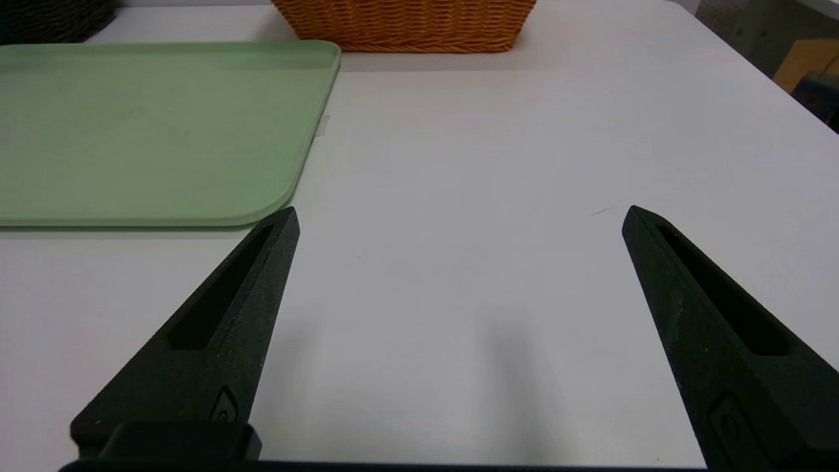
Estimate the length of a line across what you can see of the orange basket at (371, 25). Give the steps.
Physical size ≈ 22.7 cm
Edges: (292, 26), (522, 26)
Apparent size = 522 - 292 = 230 px
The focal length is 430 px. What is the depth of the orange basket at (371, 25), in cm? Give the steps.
Depth = focal length · physical size / apparent size = 430 · 22.7 / 230 = 42.4 cm
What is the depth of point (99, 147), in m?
0.322
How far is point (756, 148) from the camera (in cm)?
30.9
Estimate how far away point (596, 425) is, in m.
0.175
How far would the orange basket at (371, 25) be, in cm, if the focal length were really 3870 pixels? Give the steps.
Depth = focal length · physical size / apparent size = 3870 · 22.7 / 230 = 382.0 cm
